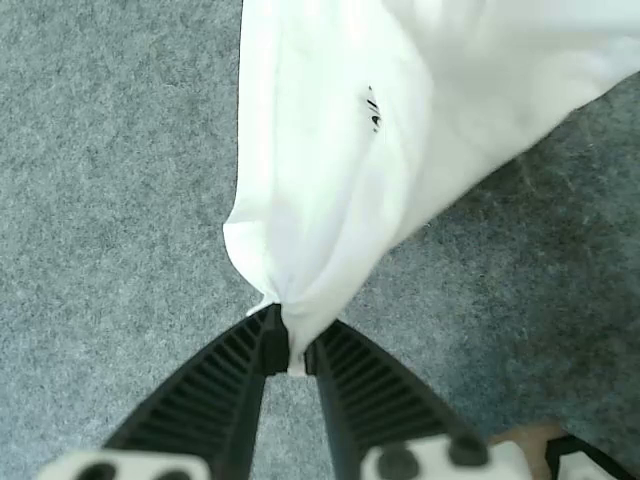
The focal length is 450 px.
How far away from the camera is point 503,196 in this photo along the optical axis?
206 millimetres

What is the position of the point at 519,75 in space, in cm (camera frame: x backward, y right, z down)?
(-17.9, 7.9, -6.5)

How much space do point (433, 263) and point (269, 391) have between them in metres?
0.11

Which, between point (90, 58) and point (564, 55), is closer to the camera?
point (564, 55)

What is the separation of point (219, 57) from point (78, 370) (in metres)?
0.20

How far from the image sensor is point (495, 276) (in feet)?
0.68

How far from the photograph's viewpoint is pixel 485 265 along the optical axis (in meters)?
0.21

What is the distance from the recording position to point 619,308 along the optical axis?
0.633 ft

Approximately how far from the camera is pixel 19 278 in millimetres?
285

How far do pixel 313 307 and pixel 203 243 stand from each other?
0.446ft

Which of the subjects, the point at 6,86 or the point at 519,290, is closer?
the point at 519,290

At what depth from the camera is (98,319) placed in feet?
0.88

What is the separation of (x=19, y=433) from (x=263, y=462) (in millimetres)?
167

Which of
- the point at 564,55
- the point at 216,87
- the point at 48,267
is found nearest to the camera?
the point at 564,55

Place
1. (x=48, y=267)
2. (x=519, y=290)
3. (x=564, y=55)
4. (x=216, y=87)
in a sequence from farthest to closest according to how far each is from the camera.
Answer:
(x=48, y=267) → (x=216, y=87) → (x=519, y=290) → (x=564, y=55)

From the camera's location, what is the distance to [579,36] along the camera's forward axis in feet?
0.57

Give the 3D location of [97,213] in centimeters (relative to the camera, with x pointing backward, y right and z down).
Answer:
(-26.8, -13.1, -1.7)

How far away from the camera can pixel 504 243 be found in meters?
0.21

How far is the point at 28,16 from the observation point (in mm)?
283

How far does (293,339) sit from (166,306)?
15.4 cm

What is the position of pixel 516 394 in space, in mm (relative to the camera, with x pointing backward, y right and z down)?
(-204, 89, 69)

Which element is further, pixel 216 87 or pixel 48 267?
pixel 48 267
